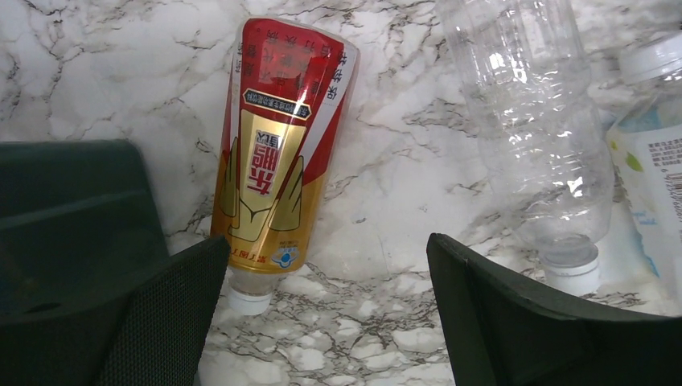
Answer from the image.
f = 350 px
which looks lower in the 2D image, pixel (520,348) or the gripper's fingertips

pixel (520,348)

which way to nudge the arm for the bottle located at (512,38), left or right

right

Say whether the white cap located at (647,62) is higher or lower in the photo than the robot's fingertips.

higher

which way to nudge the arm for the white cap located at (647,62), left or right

right

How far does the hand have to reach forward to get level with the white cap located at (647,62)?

approx. 4 inches

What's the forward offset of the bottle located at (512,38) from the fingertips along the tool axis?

approx. 5 inches

